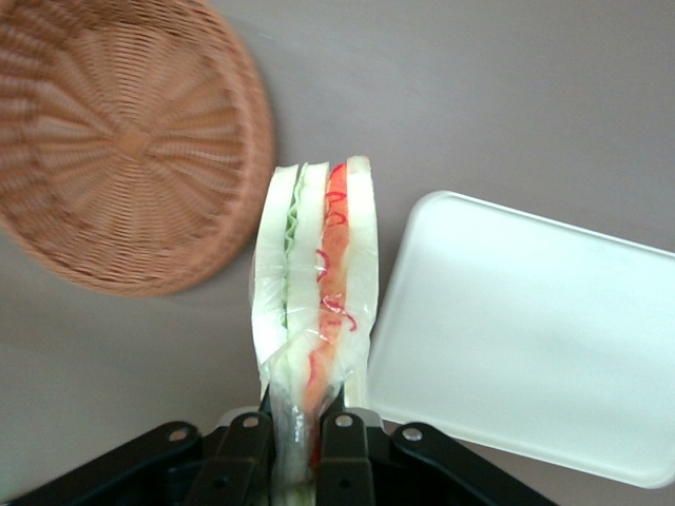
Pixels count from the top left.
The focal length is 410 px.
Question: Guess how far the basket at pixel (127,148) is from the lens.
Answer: 16.1 inches

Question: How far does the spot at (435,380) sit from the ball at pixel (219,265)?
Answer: no ball in view

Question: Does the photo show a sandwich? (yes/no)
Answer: yes

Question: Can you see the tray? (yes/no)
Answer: yes

